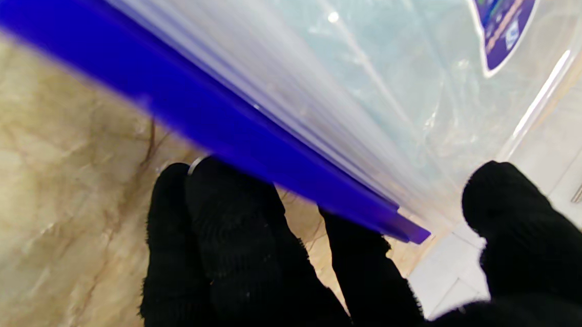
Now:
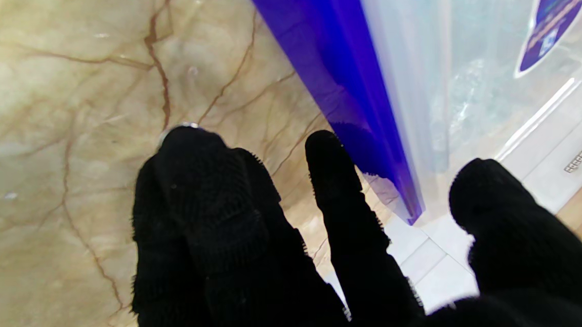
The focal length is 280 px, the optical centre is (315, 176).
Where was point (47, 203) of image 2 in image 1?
hidden
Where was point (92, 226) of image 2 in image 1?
hidden
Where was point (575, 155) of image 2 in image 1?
[578, 187]
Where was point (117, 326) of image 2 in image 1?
out of view
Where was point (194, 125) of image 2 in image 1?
hidden
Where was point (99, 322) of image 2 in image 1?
out of view
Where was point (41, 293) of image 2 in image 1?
out of view
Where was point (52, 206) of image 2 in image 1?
hidden
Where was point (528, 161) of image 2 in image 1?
hidden
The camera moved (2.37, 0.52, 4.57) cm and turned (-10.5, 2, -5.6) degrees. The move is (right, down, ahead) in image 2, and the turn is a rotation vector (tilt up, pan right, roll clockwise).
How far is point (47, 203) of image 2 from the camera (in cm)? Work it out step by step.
In image 1: hidden, so can't triangulate
Estimated depth: about 10.3 cm
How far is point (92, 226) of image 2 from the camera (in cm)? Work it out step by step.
In image 1: hidden, so can't triangulate
Estimated depth: about 11.9 cm
